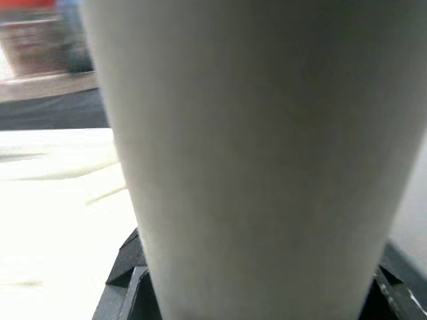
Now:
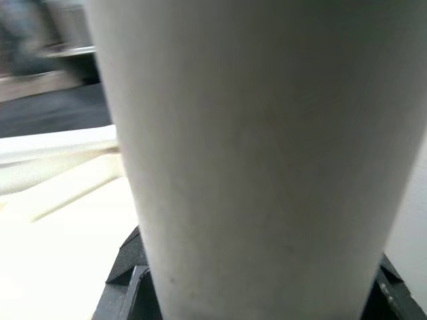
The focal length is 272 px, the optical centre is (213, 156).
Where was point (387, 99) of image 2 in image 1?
out of view
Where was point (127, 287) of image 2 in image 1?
on the gripper
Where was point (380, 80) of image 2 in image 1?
out of view
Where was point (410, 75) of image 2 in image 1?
out of view
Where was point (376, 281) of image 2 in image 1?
on the gripper
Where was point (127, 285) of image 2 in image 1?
on the gripper
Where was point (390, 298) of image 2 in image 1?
on the gripper
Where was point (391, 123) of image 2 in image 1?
out of view
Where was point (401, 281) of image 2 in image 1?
on the gripper
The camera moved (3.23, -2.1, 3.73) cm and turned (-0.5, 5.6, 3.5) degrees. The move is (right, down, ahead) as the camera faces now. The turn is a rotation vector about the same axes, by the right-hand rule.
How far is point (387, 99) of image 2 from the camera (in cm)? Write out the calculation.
In image 1: out of view, so can't triangulate
Estimated depth ≈ 4.2 cm
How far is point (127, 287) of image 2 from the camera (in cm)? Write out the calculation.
In image 1: it moves with the camera, so can't triangulate
Estimated depth ≈ 6.3 cm
